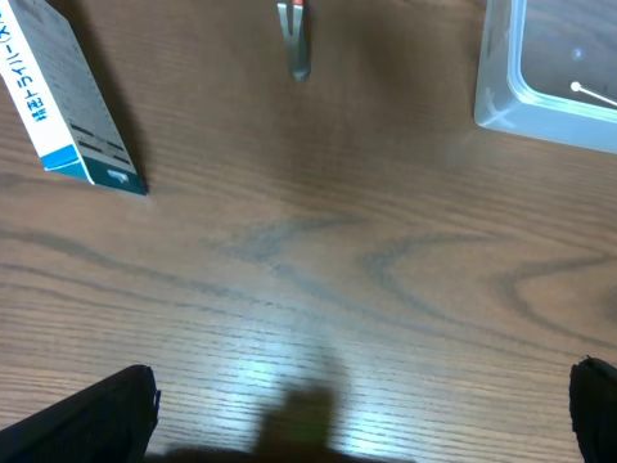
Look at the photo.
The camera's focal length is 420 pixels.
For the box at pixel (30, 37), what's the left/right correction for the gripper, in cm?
left by 20.0
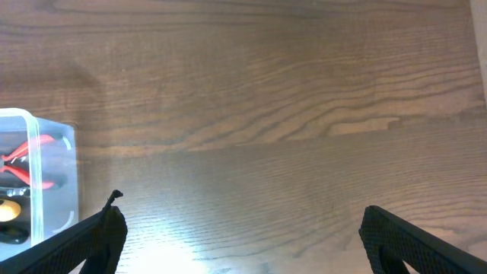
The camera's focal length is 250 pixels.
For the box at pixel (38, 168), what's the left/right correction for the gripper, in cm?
left by 22.8
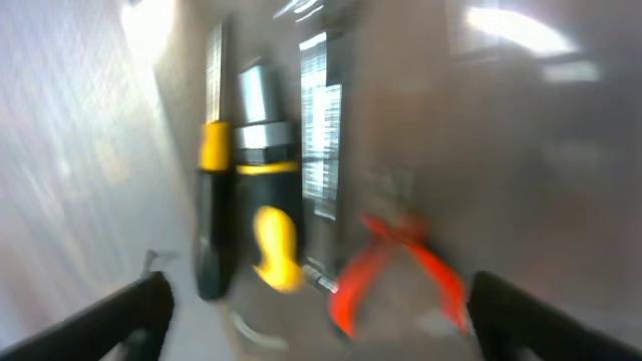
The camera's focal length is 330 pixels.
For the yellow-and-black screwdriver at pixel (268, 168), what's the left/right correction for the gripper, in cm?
left by 2.5
